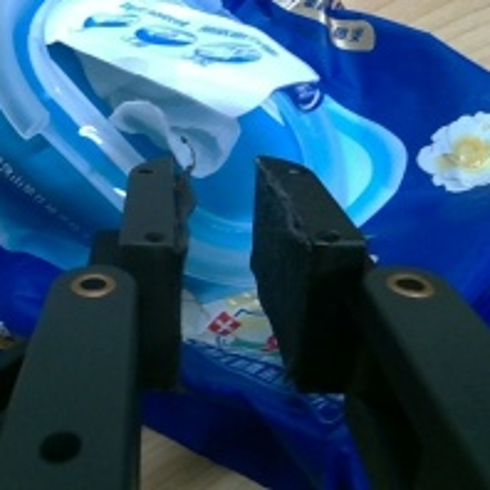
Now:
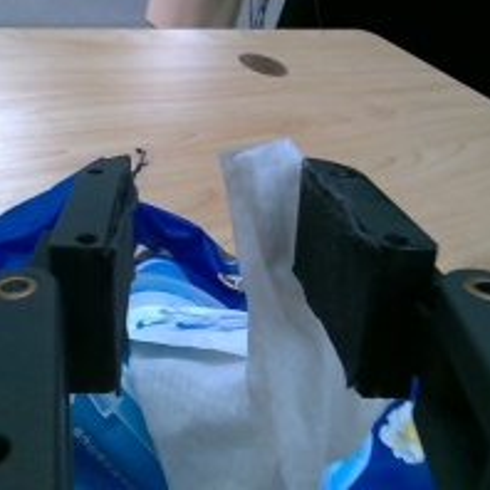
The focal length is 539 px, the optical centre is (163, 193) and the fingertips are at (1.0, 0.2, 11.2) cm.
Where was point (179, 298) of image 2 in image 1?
out of view
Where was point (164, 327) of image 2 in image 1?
[117, 35]
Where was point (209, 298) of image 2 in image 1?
out of view
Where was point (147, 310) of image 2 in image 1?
[104, 3]
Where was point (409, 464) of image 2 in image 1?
[449, 193]
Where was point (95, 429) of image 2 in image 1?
[17, 155]
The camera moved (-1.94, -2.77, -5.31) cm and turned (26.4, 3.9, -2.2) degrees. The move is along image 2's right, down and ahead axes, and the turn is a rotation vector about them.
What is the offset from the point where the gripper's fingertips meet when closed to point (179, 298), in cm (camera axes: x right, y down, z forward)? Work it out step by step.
In image 1: out of view, so can't triangulate
Depth ~ 21.3 cm
Right of the camera = (x - centre x) * depth / focal length = (179 - 163) * 21.3 / 539 = 0.6 cm
Down from the camera = (y - centre y) * depth / focal length = (298 - 193) * 21.3 / 539 = 4.1 cm
Offset = (right, down, depth) - fingertips = (0.6, 4.1, 21.3) - (1.0, 0.2, 11.2) = (-0.4, 3.9, 10.1) cm
Is that point where the fingertips would close? no
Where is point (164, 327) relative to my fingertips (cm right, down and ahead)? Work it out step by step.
In image 1: (117, 35)
Lens distortion: small
With the camera's turn undone = (117, 35) rotated by (-26.4, -3.9, 2.2) degrees = (82, 286)
Shift in x = 82 - 164 = -82 px
Pixels from centre = 82 - 163 = -81 px
Depth = (focal length * move right - pixels from centre * move ahead) / shift = (539 * (-1.94) - (-81) * (-5.31)) / (-82) = (-1045.66 - 430.11) / (-82) = -1475.77 / (-82) = 18.0 cm
Right of the camera = (x - centre x) * depth / focal length = (164 - 163) * 18.0 / 539 = 0.0 cm
Down from the camera = (y - centre y) * depth / focal length = (327 - 193) * 18.0 / 539 = 4.5 cm
Offset = (right, down, depth) - fingertips = (0.0, 4.5, 18.0) - (1.0, 0.2, 11.2) = (-1.0, 4.3, 6.8) cm
Is that point where the fingertips would close? no
